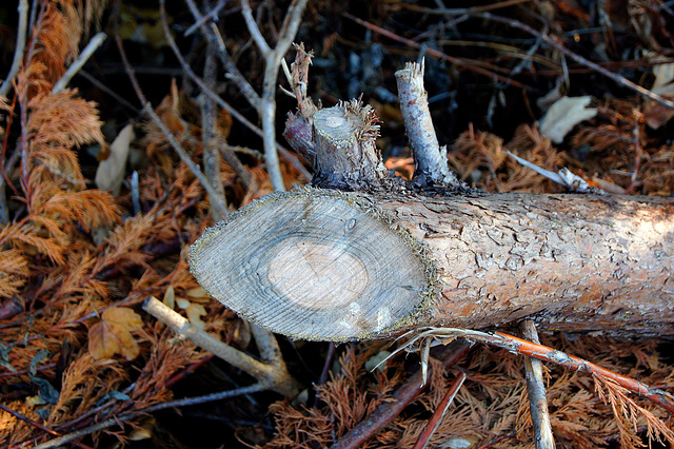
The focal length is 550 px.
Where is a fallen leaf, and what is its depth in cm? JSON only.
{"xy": [115, 162], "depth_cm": 45.1}
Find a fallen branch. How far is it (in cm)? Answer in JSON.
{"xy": [229, 353], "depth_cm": 36.5}
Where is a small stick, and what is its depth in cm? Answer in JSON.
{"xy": [211, 132], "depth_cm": 46.5}
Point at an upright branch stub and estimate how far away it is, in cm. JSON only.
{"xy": [421, 130], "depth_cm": 34.5}
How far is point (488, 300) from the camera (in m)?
0.291
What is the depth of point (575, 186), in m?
0.365
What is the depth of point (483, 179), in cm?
46.9
